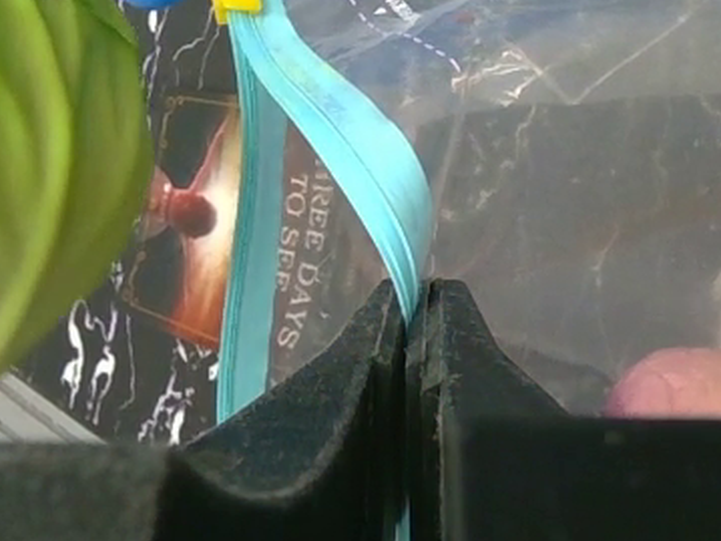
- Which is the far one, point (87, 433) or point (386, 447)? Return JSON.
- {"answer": "point (87, 433)"}
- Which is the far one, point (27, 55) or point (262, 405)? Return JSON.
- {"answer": "point (27, 55)"}
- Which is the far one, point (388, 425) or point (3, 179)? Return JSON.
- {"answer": "point (3, 179)"}
